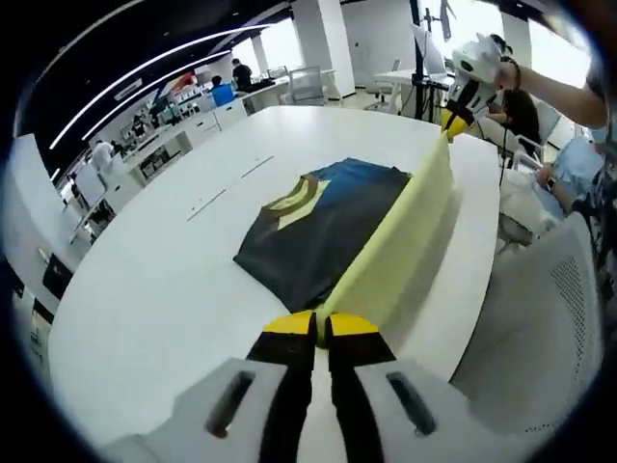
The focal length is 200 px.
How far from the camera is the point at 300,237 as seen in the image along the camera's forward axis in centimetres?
32.2

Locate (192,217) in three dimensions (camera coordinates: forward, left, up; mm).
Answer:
(440, 313, 26)

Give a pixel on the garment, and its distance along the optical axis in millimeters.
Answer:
[317,227], 332 millimeters

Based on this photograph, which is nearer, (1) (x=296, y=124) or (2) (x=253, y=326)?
(2) (x=253, y=326)

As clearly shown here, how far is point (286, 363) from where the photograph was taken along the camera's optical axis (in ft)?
0.213

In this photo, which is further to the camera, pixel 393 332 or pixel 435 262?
pixel 435 262

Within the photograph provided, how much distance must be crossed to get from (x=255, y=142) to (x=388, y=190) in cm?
53.1

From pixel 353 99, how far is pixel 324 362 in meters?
4.495

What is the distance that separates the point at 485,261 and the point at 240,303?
0.370 meters

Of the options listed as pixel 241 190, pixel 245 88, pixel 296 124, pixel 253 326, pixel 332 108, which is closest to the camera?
pixel 253 326

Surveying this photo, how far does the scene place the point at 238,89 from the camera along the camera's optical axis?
7.077 feet

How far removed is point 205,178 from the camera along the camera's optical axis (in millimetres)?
566

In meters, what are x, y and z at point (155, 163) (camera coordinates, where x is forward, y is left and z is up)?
(3.270, 3.571, 1.421)

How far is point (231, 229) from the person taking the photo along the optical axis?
1.239 ft

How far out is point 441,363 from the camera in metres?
0.162

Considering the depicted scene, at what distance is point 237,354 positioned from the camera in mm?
214

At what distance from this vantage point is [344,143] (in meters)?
0.529

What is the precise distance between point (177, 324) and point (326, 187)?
37.4 centimetres
